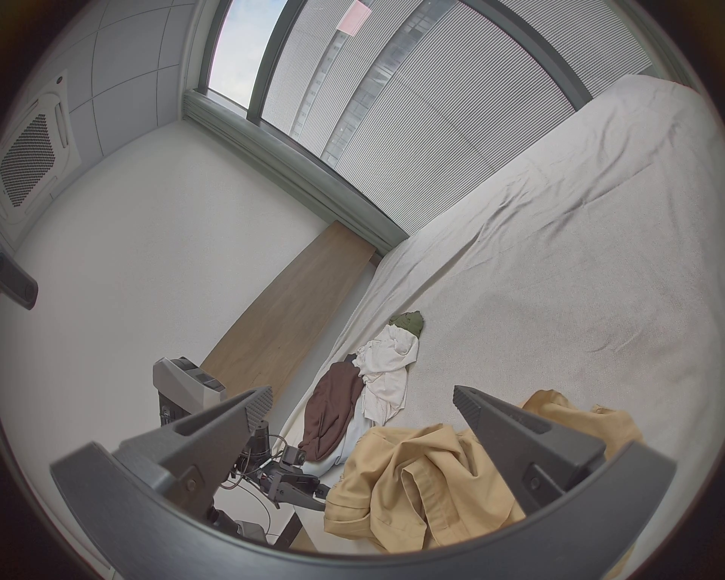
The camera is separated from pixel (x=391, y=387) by 41.2 centimetres.
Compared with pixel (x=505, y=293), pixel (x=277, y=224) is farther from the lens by 92.9 centimetres.
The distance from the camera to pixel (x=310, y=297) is 111.0 centimetres.
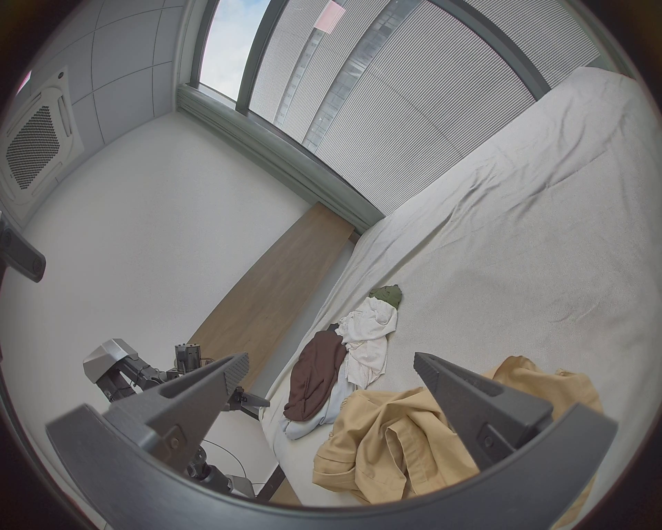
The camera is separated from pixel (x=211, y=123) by 117.9 centimetres.
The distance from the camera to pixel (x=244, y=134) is 118.2 centimetres.
